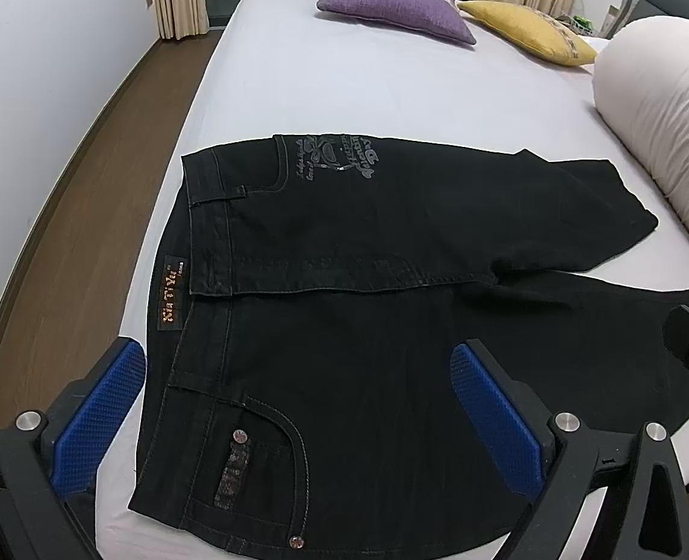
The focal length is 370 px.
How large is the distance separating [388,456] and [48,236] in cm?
150.3

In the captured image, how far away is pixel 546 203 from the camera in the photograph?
0.452 m

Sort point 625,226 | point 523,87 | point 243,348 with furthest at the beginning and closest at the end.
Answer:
point 523,87 > point 625,226 > point 243,348

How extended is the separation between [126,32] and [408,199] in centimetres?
213.3

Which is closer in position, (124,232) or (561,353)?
(561,353)

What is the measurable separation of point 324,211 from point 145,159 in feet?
4.709

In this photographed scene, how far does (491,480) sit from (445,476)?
0.042m

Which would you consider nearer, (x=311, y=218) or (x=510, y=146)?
(x=311, y=218)

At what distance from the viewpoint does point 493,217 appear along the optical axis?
1.332 ft

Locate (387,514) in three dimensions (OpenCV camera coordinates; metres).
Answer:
(0.035, 0.171, 0.232)

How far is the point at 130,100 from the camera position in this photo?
1.674m

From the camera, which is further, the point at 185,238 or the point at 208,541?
the point at 185,238

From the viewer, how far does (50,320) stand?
0.961m

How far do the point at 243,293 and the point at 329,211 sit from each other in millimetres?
125

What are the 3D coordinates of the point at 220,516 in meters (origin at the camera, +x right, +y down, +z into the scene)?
(-0.080, 0.168, 0.212)

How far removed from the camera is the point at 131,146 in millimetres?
1461

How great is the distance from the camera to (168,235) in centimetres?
32.0

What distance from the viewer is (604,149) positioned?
2.099 feet

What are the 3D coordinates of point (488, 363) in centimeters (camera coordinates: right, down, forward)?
(4.1, 2.4, 10.0)

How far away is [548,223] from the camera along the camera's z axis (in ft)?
1.404

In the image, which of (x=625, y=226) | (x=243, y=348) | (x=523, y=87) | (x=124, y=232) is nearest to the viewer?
(x=243, y=348)

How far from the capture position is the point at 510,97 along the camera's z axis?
0.681 metres

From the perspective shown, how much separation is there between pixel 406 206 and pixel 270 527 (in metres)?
0.331
